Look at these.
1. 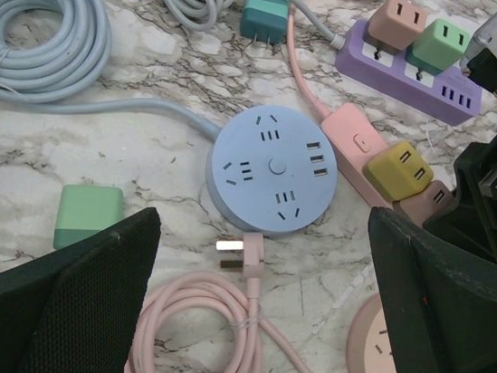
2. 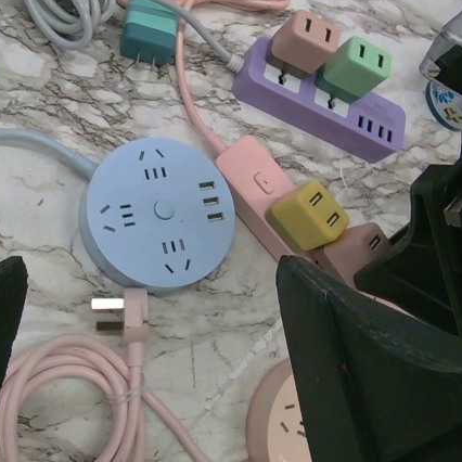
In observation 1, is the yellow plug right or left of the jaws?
right
